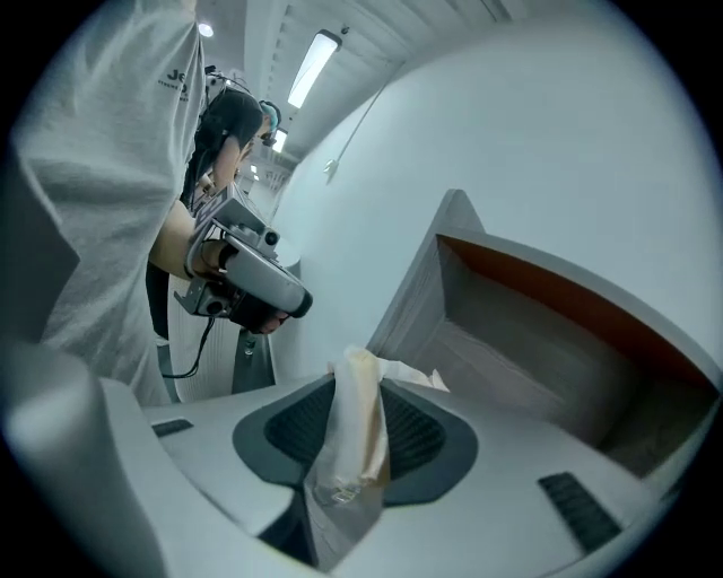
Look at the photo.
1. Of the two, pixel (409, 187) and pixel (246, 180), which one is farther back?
Pixel (246, 180)
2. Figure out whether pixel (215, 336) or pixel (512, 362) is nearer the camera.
Pixel (512, 362)
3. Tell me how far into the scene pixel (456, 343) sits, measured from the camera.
9.5 inches
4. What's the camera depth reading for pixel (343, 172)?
31.7 inches
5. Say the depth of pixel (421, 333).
9.6 inches
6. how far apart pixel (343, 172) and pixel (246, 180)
214.7 inches
